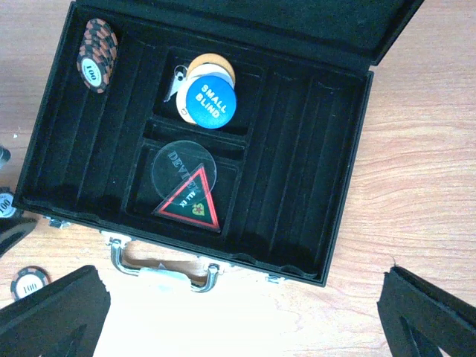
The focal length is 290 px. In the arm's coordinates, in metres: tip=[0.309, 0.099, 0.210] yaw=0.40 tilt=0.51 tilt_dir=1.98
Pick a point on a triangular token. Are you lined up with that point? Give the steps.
Triangular token: pixel (179, 207)
Where the gripper would land: (243, 225)
Error right in the picture ~ -0.062 m
Error up in the picture ~ 0.017 m
Picture right, in the arm's axes = (cos(yaw), sin(yaw)) = (cos(0.40), sin(0.40)) = (0.921, 0.389)
Picture up, in the arm's axes = (-sin(yaw), cos(yaw)) = (-0.389, 0.921)
Move = error right * picture right + error up * picture up = -0.062 * (0.921, 0.389) + 0.017 * (-0.389, 0.921) = (-0.064, -0.008) m
New position = tip + move = (0.309, 0.099) + (-0.064, -0.008) = (0.245, 0.091) m
Distance to move = sqrt((-0.064)**2 + (-0.008)**2) = 0.064 m
Lined up (within 0.02 m)? 0.064 >= 0.02, so no
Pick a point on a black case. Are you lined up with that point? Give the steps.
Black case: pixel (301, 56)
Where the gripper would land: (243, 225)
Error right in the picture ~ 0.053 m
Error up in the picture ~ 0.159 m
Picture right, in the arm's axes = (cos(yaw), sin(yaw)) = (cos(0.40), sin(0.40)) = (0.921, 0.389)
Picture up, in the arm's axes = (-sin(yaw), cos(yaw)) = (-0.389, 0.921)
Move = error right * picture right + error up * picture up = 0.053 * (0.921, 0.389) + 0.159 * (-0.389, 0.921) = (-0.013, 0.167) m
New position = tip + move = (0.309, 0.099) + (-0.013, 0.167) = (0.296, 0.266) m
Distance to move = sqrt((-0.013)**2 + 0.167**2) = 0.168 m
Lined up (within 0.02 m)? 0.168 >= 0.02, so no
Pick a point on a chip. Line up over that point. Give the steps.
Chip: pixel (30, 279)
Where the gripper would land: (243, 225)
Error right in the picture ~ -0.215 m
Error up in the picture ~ -0.057 m
Picture right, in the arm's axes = (cos(yaw), sin(yaw)) = (cos(0.40), sin(0.40)) = (0.921, 0.389)
Picture up, in the arm's axes = (-sin(yaw), cos(yaw)) = (-0.389, 0.921)
Move = error right * picture right + error up * picture up = -0.215 * (0.921, 0.389) + (-0.057) * (-0.389, 0.921) = (-0.176, -0.136) m
New position = tip + move = (0.309, 0.099) + (-0.176, -0.136) = (0.133, -0.037) m
Distance to move = sqrt((-0.176)**2 + (-0.136)**2) = 0.222 m
Lined up before the move (within 0.02 m)? 0.222 >= 0.02, so no
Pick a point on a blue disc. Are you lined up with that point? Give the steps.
Blue disc: pixel (210, 102)
Where the gripper would land: (243, 225)
Error right in the picture ~ -0.032 m
Error up in the picture ~ 0.115 m
Picture right, in the arm's axes = (cos(yaw), sin(yaw)) = (cos(0.40), sin(0.40)) = (0.921, 0.389)
Picture up, in the arm's axes = (-sin(yaw), cos(yaw)) = (-0.389, 0.921)
Move = error right * picture right + error up * picture up = -0.032 * (0.921, 0.389) + 0.115 * (-0.389, 0.921) = (-0.074, 0.093) m
New position = tip + move = (0.309, 0.099) + (-0.074, 0.093) = (0.235, 0.192) m
Distance to move = sqrt((-0.074)**2 + 0.093**2) = 0.119 m
Lined up (within 0.02 m)? 0.119 >= 0.02, so no
